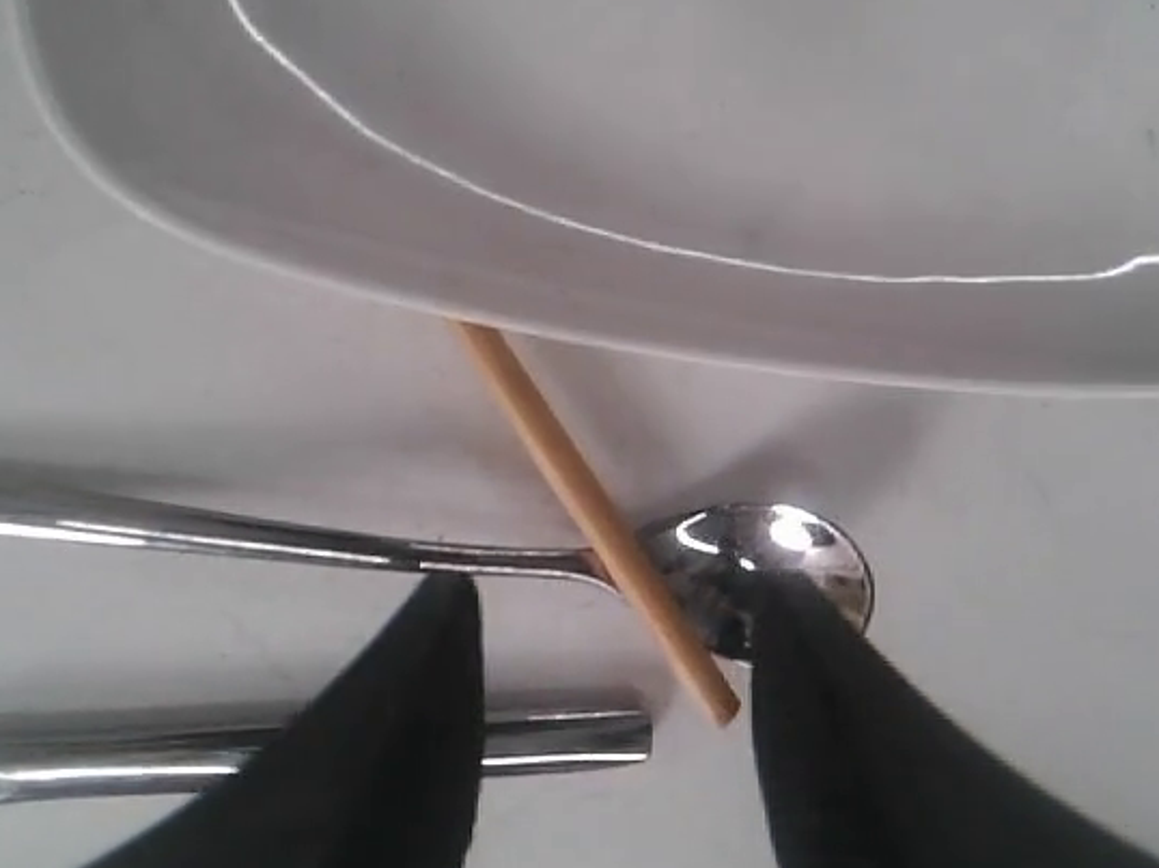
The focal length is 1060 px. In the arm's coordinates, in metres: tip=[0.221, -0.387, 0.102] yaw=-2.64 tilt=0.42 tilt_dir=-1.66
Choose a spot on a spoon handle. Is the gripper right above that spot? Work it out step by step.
Spoon handle: at (26, 511)
Going straight down, the gripper lands at: (518, 540)
Offset right in the picture ≈ -0.078 m
Offset up in the picture ≈ 0.007 m
Picture right, in the arm's axes = (cos(yaw), sin(yaw)) = (cos(-2.64), sin(-2.64)) = (-0.877, -0.481)
Picture up, in the arm's axes = (-sin(yaw), cos(yaw)) = (0.481, -0.877)
Move = offset right * picture right + offset up * picture up = -0.078 * (-0.877, -0.481) + 0.007 * (0.481, -0.877) = (0.072, 0.031) m
New position = tip + move = (0.221, -0.387) + (0.072, 0.031) = (0.293, -0.356) m
Length of the move = sqrt(0.072^2 + 0.031^2) = 0.078 m
Lined up (within 0.02 m)? 0.078 >= 0.02, so no
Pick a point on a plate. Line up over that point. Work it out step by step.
Plate: at (968, 143)
Going straight down, the gripper lands at: (518, 540)
Offset right in the picture ≈ 0.085 m
Offset up in the picture ≈ 0.073 m
Picture right, in the arm's axes = (cos(yaw), sin(yaw)) = (cos(-2.64), sin(-2.64)) = (-0.877, -0.481)
Picture up, in the arm's axes = (-sin(yaw), cos(yaw)) = (0.481, -0.877)
Move = offset right * picture right + offset up * picture up = 0.085 * (-0.877, -0.481) + 0.073 * (0.481, -0.877) = (-0.039, -0.105) m
New position = tip + move = (0.221, -0.387) + (-0.039, -0.105) = (0.182, -0.492) m
Length of the move = sqrt((-0.039)^2 + (-0.105)^2) = 0.112 m
Lined up to begin with (within 0.02 m)? 0.112 >= 0.02, so no
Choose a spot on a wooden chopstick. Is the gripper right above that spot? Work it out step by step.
Wooden chopstick: at (561, 466)
Going straight down, the gripper lands at: (518, 540)
Offset right in the picture ≈ 0.007 m
Offset up in the picture ≈ 0.013 m
Picture right, in the arm's axes = (cos(yaw), sin(yaw)) = (cos(-2.64), sin(-2.64)) = (-0.877, -0.481)
Picture up, in the arm's axes = (-sin(yaw), cos(yaw)) = (0.481, -0.877)
Move = offset right * picture right + offset up * picture up = 0.007 * (-0.877, -0.481) + 0.013 * (0.481, -0.877) = (0.000, -0.015) m
New position = tip + move = (0.221, -0.387) + (0.000, -0.015) = (0.221, -0.402) m
Length of the move = sqrt(0.000^2 + (-0.015)^2) = 0.015 m
Lined up (within 0.02 m)? 0.015 < 0.02, so yes
